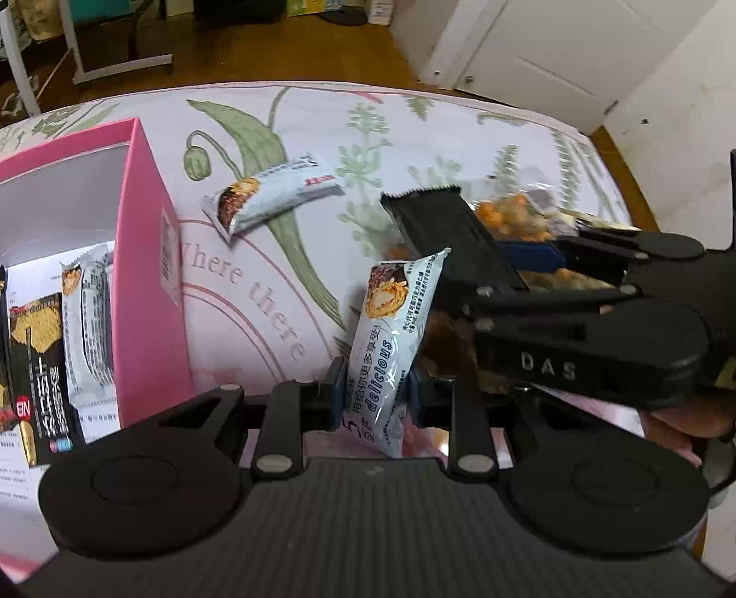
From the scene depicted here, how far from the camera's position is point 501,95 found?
3.842 ft

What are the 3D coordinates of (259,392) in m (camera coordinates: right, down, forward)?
(-0.069, 0.067, 0.198)

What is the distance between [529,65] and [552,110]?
30.8 centimetres

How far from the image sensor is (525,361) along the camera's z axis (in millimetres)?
103

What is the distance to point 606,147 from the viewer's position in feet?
4.311

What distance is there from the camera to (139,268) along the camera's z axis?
12.0 cm

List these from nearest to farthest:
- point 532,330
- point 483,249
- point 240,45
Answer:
1. point 532,330
2. point 483,249
3. point 240,45

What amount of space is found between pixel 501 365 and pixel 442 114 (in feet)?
1.077

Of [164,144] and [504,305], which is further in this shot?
[164,144]

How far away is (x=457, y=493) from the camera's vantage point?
0.168 ft

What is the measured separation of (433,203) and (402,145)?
0.418 ft

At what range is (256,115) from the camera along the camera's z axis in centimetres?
28.3

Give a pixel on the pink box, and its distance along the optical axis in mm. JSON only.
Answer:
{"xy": [152, 294], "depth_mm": 134}

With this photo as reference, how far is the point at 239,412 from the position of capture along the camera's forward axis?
86 millimetres

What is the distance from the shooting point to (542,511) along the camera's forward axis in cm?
4.3

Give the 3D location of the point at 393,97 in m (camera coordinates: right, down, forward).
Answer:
(0.024, -0.211, 0.352)

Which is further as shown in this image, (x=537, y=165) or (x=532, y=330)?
(x=537, y=165)

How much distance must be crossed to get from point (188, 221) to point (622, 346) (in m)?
0.260

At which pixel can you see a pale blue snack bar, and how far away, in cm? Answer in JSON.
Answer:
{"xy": [391, 340], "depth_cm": 13.1}
